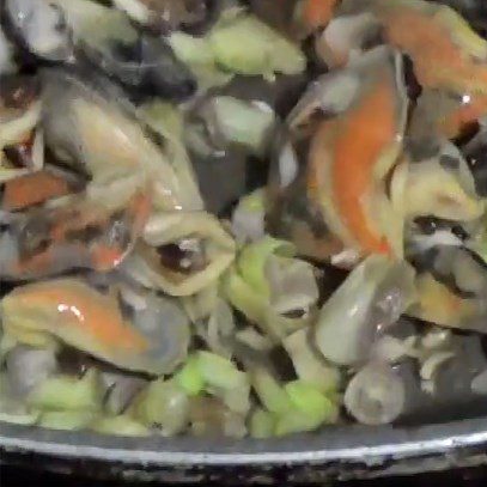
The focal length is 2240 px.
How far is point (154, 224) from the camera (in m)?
0.450
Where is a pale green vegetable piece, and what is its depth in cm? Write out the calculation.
Pixel: (238, 49)
Edges: (170, 44), (302, 52)
Span in pixels = √((302 - 170)² + (52 - 44)²) = 132 px
Actual span ≈ 2.9 cm
Distance from the camera = focal length · actual span / span in pixels = 2240 · 2.9 / 132 = 49.2 cm
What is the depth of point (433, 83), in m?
0.470
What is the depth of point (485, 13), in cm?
49.0
